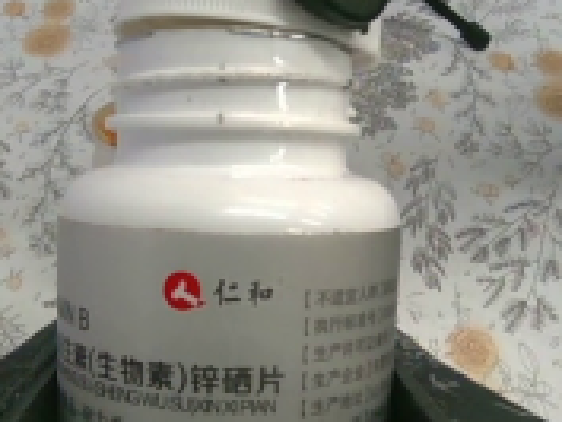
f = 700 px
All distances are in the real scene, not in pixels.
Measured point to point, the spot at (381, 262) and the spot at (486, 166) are 0.425 metres apart.
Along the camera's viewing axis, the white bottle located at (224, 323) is 0.083 metres out.
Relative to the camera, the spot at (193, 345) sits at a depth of 0.083 metres.
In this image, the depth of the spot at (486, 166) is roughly 0.499 metres.
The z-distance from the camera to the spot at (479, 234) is 0.464 metres.
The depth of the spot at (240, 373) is 0.083 metres.
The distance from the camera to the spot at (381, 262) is 0.095 metres.
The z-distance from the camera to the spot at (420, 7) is 0.598 metres.
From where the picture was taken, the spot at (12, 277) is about 0.440 metres away.
